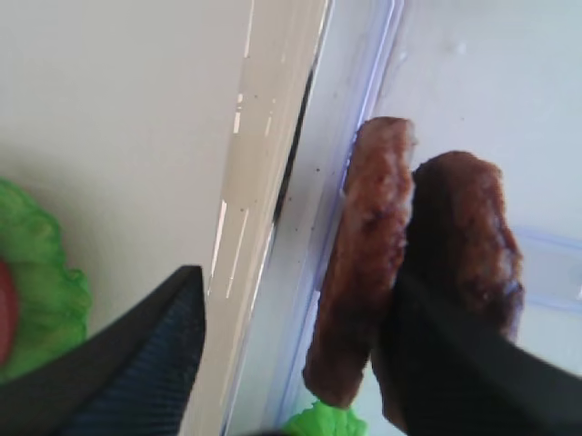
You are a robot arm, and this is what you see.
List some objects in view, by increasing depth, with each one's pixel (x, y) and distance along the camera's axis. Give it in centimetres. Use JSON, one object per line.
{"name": "brown sausage", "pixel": [367, 253], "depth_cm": 10.3}
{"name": "brown sausage", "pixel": [462, 245], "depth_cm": 11.2}
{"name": "red tomato", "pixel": [8, 299], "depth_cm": 17.5}
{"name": "green lettuce", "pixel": [55, 301], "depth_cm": 18.0}
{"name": "clear plastic container", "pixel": [497, 82], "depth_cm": 18.1}

